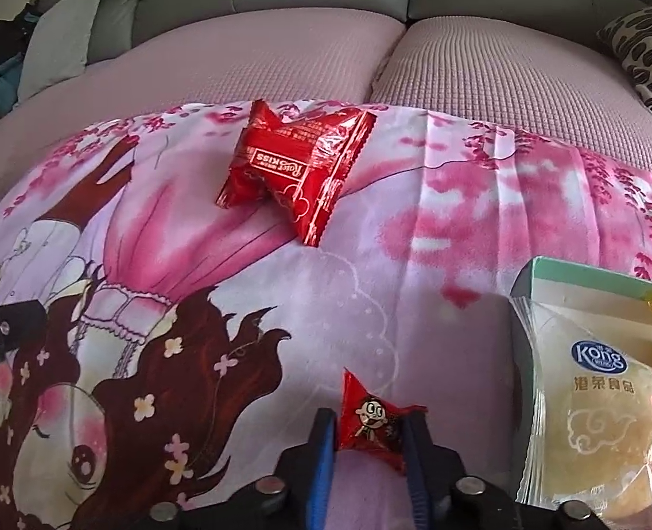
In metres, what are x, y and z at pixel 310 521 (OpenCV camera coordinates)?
(-0.005, 0.056, 0.064)

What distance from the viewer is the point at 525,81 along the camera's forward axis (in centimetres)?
31.4

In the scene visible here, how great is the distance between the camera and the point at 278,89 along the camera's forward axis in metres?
0.34

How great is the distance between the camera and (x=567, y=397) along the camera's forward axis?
7.2 cm

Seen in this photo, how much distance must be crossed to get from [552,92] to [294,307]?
366mm

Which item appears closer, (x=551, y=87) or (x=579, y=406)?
(x=579, y=406)

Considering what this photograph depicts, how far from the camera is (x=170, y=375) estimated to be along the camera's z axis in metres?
0.14

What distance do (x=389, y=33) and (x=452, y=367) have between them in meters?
0.67

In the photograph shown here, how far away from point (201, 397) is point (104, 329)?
7.6cm

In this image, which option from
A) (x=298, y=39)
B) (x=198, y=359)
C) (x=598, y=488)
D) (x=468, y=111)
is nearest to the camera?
(x=598, y=488)

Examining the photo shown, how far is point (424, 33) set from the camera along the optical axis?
0.51m

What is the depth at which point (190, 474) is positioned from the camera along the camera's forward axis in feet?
0.38

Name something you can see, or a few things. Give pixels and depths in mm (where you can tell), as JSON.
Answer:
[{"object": "green-rimmed tray", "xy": [536, 267], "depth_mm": 129}, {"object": "pale cushion", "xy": [59, 41]}, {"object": "small red candy", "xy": [366, 414], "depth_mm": 111}, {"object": "printed blanket", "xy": [267, 322], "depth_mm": 154}, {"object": "bun packet", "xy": [601, 407], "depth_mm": 65}, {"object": "larger red snack packet", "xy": [297, 170], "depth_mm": 168}]

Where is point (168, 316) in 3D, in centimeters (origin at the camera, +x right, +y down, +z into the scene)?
(-7.9, 2.3, 16.2)

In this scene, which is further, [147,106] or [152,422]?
[147,106]

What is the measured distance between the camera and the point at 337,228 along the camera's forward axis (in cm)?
18.5

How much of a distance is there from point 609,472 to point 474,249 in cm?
12.6

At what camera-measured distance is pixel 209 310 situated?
0.531 feet
